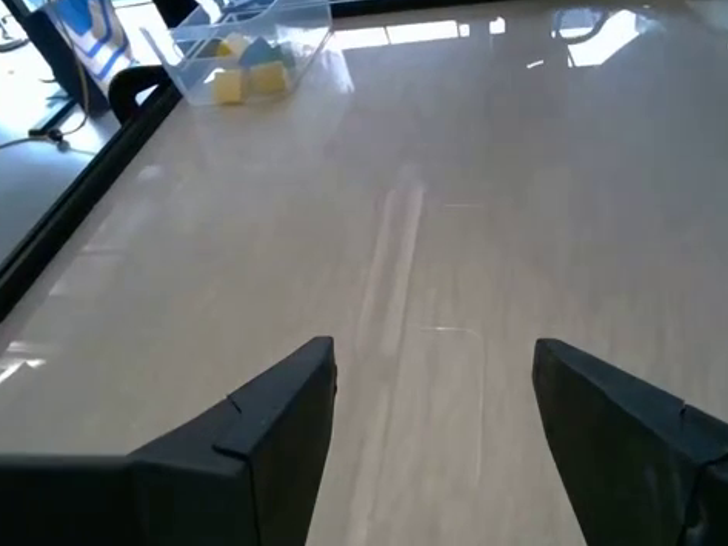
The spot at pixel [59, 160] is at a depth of 91 inches.
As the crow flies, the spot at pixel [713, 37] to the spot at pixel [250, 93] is 16 inches.
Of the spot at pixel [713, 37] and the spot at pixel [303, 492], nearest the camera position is the spot at pixel [303, 492].
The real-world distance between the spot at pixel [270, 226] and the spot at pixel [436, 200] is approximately 5 inches.
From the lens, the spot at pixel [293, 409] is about 3 inches away.
